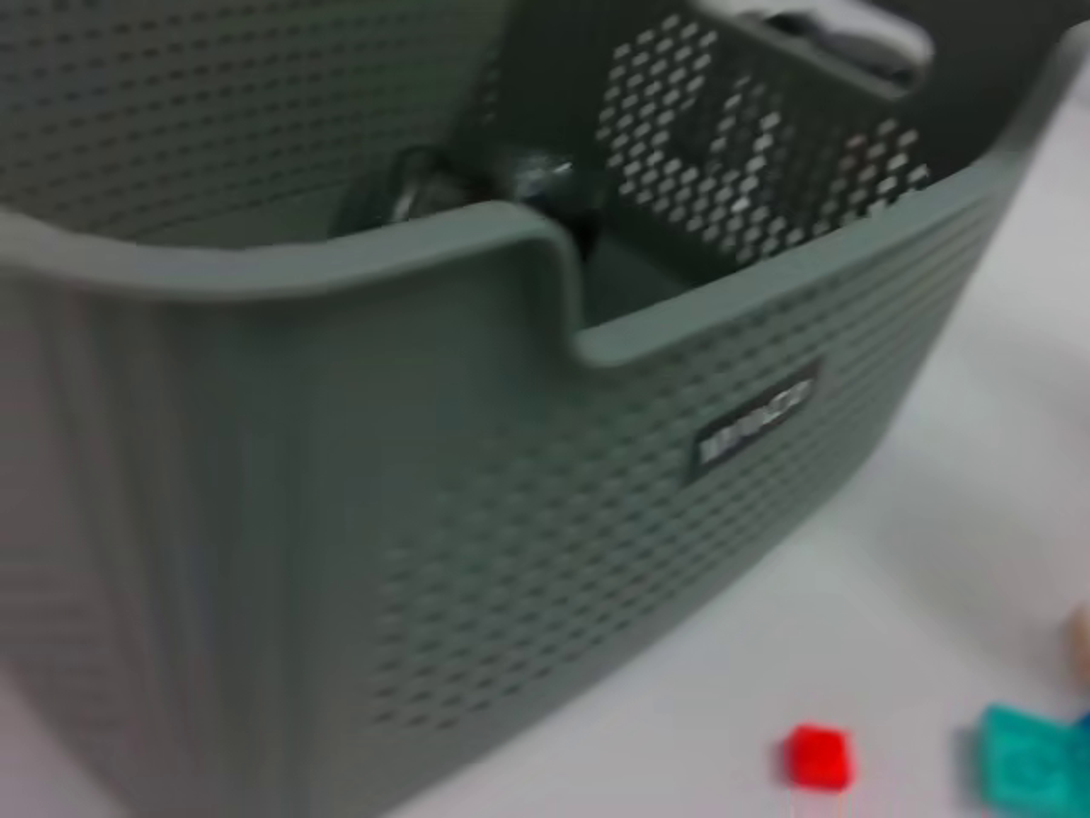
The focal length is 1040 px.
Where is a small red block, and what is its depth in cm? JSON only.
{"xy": [814, 750], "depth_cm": 31.1}
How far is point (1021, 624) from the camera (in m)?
0.374
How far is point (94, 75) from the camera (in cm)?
35.8
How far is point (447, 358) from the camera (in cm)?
17.5
